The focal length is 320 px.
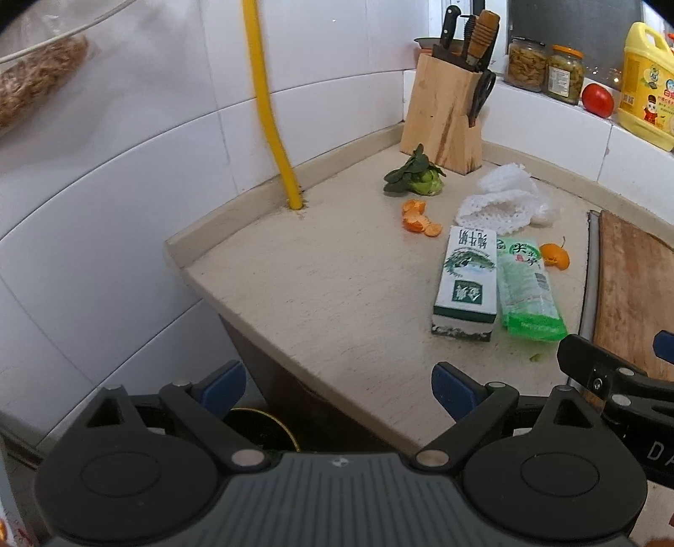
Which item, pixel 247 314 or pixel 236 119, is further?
pixel 236 119

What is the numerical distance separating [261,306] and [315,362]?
0.299ft

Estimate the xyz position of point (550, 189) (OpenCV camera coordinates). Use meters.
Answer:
(0.400, -0.194, 0.475)

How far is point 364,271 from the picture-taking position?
1.120 feet

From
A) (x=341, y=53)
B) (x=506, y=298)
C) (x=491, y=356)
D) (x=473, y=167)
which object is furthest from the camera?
(x=473, y=167)

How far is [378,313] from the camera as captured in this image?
299mm

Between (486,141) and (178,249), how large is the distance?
0.593 m

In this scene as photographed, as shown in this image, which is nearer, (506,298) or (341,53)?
(506,298)

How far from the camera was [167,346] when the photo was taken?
0.415 meters

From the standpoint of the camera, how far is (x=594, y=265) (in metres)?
0.316

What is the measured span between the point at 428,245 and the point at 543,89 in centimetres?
45.6

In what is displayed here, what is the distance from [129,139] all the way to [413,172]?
36.7 cm

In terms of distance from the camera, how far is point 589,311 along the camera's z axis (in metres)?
0.268

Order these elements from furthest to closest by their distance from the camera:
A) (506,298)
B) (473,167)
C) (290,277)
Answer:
(473,167), (290,277), (506,298)

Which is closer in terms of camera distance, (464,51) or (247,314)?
(247,314)

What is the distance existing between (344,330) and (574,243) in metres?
0.361

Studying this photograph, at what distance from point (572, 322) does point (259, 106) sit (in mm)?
459

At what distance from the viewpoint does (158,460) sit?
52mm

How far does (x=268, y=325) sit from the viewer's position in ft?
0.974

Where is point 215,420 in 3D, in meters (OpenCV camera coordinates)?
(-0.033, 0.034, 0.074)

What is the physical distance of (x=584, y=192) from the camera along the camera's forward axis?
443 mm

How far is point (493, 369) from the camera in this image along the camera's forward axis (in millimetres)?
243

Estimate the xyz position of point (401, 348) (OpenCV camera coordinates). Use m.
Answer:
(0.054, 0.049, 0.268)
